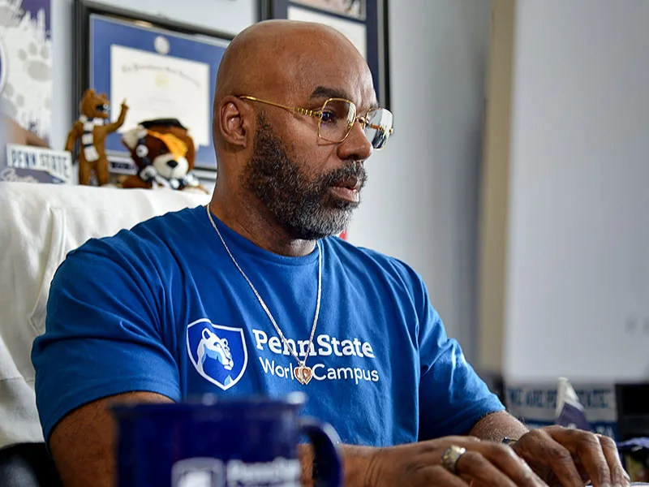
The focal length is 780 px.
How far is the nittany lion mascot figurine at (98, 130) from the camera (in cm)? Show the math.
Edge pixels: (105, 94), (81, 184)
Physical size ≈ 22.2 cm
Size in pixels = √((105 − 81)² + (184 − 94)²) = 93 px
Distance = focal length × physical size ÷ size in pixels = 780 × 22.2 ÷ 93 = 186.2 cm
